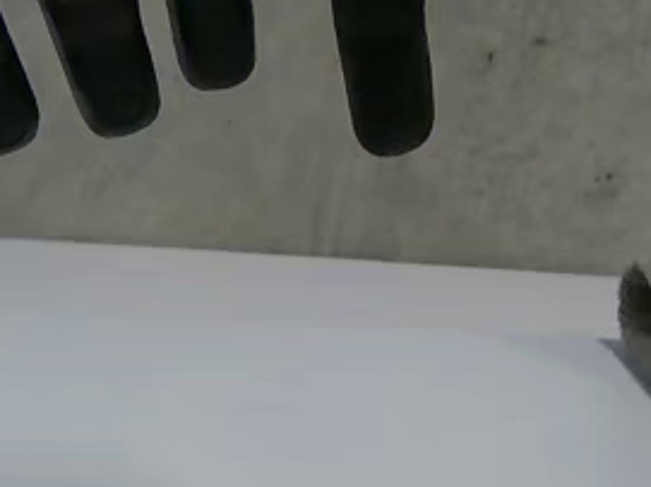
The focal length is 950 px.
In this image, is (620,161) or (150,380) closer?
(150,380)

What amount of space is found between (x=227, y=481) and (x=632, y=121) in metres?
0.478

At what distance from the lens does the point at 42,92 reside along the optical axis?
2.010ft

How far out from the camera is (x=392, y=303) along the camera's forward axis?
596 mm

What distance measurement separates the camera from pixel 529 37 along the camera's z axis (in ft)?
2.217

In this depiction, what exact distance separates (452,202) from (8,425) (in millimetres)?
396

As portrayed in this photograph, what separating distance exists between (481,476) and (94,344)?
20.6cm

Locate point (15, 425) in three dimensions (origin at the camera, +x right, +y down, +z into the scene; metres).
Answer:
(-0.124, 0.074, 0.381)

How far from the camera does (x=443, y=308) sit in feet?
1.977

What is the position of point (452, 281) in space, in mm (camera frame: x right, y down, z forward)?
(90, 28, 662)

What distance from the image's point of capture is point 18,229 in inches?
24.75

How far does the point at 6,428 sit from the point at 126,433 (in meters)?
0.047

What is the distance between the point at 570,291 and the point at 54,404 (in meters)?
0.406

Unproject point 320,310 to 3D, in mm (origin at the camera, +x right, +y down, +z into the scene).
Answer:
(-2, 41, 567)

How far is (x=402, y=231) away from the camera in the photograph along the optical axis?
0.691 metres

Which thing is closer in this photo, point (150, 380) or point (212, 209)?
point (150, 380)

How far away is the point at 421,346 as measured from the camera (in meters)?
0.526

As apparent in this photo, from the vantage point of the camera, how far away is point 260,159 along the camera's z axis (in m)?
0.655

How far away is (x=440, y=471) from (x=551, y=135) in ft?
1.237

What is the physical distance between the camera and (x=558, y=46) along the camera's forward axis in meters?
0.682
